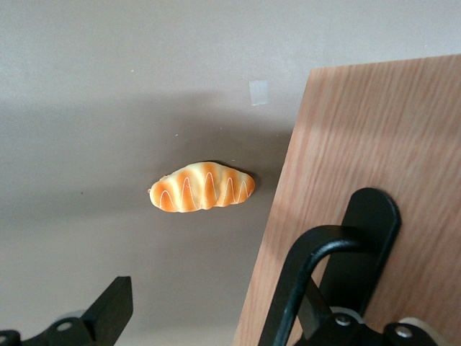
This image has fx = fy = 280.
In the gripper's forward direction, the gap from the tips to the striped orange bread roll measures 18.6 cm.
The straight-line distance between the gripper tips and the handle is 6.0 cm.
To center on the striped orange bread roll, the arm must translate left.
